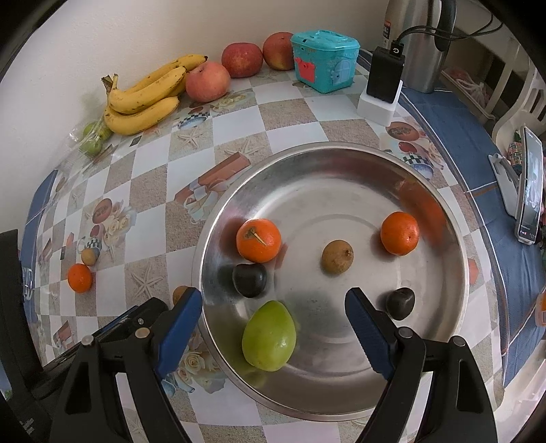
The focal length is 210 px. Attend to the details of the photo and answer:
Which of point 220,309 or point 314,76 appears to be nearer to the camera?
point 220,309

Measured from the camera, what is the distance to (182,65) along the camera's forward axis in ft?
0.79

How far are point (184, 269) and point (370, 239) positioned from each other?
0.18 meters

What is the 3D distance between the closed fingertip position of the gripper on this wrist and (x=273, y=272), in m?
0.05

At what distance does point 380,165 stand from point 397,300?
0.12m

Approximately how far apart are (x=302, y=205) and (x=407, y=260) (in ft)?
0.37

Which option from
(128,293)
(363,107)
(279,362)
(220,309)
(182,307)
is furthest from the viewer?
(363,107)

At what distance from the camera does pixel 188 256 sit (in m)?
0.19

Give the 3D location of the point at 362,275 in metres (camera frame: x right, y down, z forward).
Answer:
(0.078, 0.035, 0.166)

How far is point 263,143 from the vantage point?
226 mm

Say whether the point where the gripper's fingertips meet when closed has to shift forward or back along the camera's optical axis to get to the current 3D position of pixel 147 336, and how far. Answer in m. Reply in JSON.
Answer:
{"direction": "back", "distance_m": 0.062}

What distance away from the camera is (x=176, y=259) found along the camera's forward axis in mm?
195

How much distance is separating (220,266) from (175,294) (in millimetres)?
49

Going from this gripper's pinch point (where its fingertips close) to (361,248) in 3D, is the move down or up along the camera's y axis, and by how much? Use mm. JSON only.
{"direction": "up", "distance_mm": 24}

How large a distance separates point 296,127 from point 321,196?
0.333 ft

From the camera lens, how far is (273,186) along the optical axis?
7.42 inches

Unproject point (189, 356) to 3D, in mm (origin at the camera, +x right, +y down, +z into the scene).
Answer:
(-77, 114, 160)

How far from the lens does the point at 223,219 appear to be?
0.17 metres

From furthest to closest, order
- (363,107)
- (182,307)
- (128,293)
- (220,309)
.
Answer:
(363,107)
(128,293)
(220,309)
(182,307)

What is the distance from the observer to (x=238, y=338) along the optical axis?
5.93 inches

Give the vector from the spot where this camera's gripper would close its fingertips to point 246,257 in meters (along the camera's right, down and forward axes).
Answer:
(-0.022, -0.018, 0.036)

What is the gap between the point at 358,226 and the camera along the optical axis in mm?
180

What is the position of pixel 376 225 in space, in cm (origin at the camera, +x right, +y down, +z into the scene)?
(9.8, -0.8, 17.8)

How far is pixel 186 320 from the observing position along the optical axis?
0.295ft

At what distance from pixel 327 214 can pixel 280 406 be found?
0.546 feet

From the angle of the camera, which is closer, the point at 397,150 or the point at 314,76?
the point at 397,150
